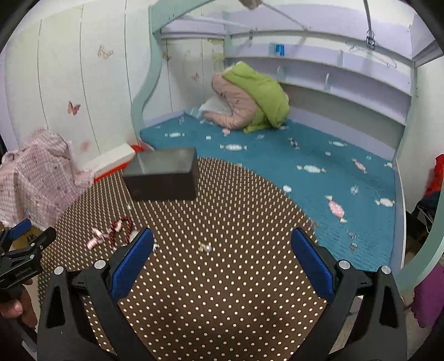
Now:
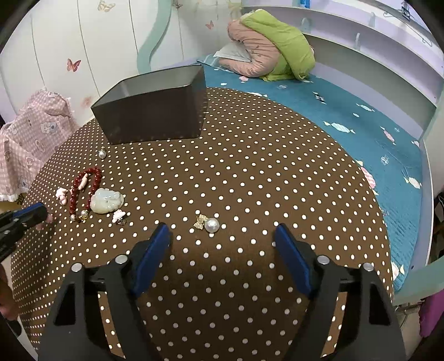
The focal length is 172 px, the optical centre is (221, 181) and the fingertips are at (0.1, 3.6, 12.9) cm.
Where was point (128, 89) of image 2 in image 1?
[145, 167]
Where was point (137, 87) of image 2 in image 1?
[151, 166]
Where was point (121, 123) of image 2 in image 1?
[141, 188]
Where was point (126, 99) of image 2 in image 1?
[147, 175]
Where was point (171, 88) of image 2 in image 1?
[179, 173]
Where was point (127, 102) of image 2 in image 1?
[147, 177]
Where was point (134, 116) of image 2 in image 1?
[154, 185]
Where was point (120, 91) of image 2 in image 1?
[139, 167]
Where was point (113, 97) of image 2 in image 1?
[133, 170]
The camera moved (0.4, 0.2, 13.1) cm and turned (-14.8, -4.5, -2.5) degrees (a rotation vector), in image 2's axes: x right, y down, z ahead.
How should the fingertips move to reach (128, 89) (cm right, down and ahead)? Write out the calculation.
In image 1: (145, 167)
Lens distortion: too large to triangulate
Estimated depth ≈ 18.3 cm
Right of the camera ≈ -12.6 cm
Down from the camera ≈ -12.4 cm
Offset = (right, down, depth) − fingertips = (-12.6, -12.4, 18.3) − (0.1, 3.6, 12.9) = (-12.7, -16.0, 5.4) cm
Between the fingers? no
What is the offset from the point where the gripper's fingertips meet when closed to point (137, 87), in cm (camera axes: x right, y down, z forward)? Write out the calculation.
In image 1: (151, 166)
Lens distortion: too large to triangulate
Estimated depth ≈ 18.1 cm
Right of the camera ≈ -11.1 cm
Down from the camera ≈ -12.3 cm
Offset = (right, down, depth) − fingertips = (-11.1, -12.3, 18.1) − (0.1, 3.6, 12.9) = (-11.2, -15.9, 5.2) cm
Between the fingers? no
